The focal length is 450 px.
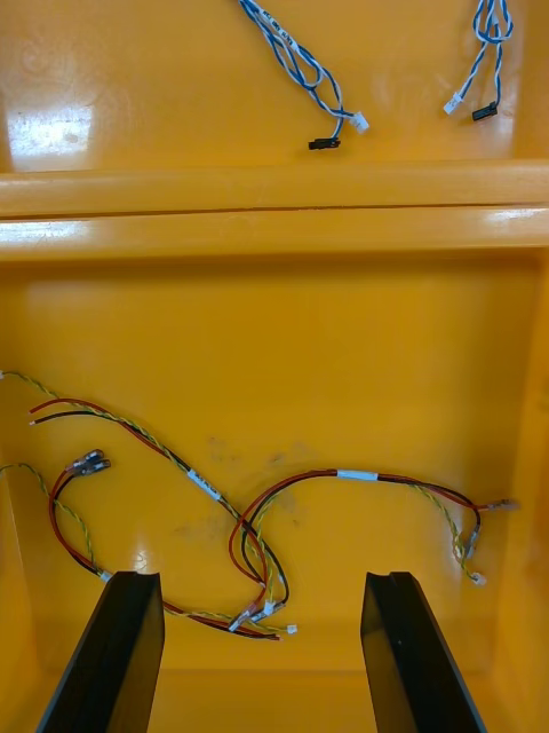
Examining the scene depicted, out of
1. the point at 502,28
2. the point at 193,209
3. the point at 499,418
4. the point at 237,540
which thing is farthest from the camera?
the point at 237,540

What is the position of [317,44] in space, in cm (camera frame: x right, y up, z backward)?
(2.4, 14.9, -20.6)

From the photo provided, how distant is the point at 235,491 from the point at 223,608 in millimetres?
83

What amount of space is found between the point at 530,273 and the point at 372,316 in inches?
3.30

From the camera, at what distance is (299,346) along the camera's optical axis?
24.3 centimetres

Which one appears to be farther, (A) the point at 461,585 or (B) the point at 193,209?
(A) the point at 461,585

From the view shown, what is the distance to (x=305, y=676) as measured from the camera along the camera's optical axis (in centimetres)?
29.4

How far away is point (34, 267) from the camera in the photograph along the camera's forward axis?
236 millimetres

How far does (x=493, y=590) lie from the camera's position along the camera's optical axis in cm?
27.7

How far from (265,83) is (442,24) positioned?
0.275 ft

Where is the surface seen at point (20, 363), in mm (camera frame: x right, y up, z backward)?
(-136, 1, -249)

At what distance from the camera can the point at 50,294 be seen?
239 millimetres

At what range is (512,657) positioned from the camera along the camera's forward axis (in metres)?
0.27

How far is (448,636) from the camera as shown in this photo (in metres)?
0.29

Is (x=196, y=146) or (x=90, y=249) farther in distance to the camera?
(x=196, y=146)

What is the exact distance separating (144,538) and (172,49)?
26.2 cm

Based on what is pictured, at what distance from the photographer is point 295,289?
0.773 feet

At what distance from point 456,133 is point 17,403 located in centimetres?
27.0

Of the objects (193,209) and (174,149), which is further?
(174,149)

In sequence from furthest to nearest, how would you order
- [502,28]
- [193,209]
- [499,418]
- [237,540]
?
[237,540] → [499,418] → [502,28] → [193,209]

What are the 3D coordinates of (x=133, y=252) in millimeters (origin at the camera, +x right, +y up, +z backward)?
(-50, 43, -170)

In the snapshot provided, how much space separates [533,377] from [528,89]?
14.1 cm

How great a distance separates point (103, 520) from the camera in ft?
0.89
